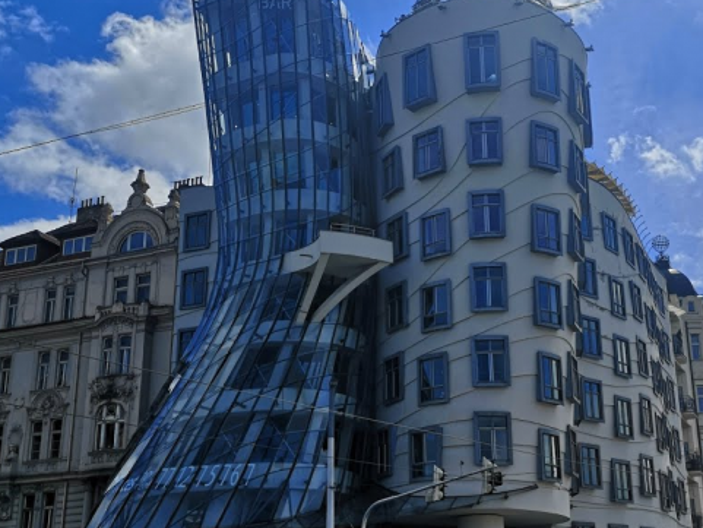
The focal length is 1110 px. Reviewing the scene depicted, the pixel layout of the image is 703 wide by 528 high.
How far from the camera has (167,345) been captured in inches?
1875

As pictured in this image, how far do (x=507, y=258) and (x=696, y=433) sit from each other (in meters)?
34.6

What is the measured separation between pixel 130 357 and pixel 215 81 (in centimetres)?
1233

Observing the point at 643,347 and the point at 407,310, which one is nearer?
the point at 407,310

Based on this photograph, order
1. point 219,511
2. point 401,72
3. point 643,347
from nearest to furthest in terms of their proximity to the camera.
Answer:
point 219,511 → point 401,72 → point 643,347

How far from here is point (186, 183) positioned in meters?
51.7

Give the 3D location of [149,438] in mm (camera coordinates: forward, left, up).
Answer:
(38427, 6907, -5957)

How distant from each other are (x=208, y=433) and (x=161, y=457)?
1.78 m

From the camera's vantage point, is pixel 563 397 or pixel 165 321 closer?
pixel 563 397

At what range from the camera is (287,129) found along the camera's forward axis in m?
42.8

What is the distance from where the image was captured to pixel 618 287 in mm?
48015

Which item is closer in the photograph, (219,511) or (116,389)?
(219,511)

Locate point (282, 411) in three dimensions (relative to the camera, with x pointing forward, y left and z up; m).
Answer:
(36.83, 2.26, -4.87)

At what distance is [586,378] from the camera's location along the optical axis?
143 feet

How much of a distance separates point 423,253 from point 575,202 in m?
5.87

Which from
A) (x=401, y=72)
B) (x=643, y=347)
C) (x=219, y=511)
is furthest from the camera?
(x=643, y=347)

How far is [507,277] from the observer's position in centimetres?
3681

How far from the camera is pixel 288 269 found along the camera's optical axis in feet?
131

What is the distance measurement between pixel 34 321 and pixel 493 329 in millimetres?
23595

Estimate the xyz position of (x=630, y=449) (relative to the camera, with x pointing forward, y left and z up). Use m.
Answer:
(44.92, -11.32, -7.53)

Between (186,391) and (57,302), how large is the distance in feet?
45.8

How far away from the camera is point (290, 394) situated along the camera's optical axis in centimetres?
3735

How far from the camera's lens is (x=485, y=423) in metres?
35.3
